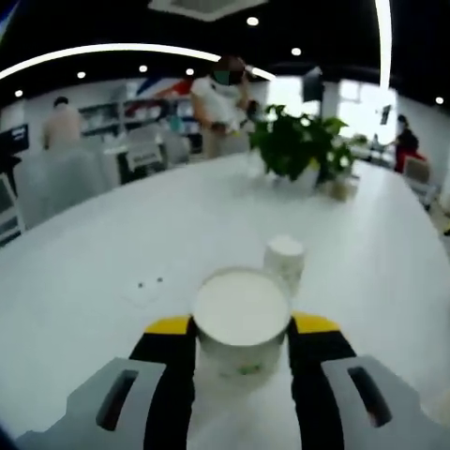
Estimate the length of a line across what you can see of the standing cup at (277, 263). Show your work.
True size ~ 5.6 cm
Opposite edges: (263, 261), (303, 269)
Size in the image = sqrt((303 - 263)**2 + (269 - 261)**2) = 41 px
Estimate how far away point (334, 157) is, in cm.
58.6
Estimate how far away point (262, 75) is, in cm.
420.9
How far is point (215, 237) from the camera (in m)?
0.424
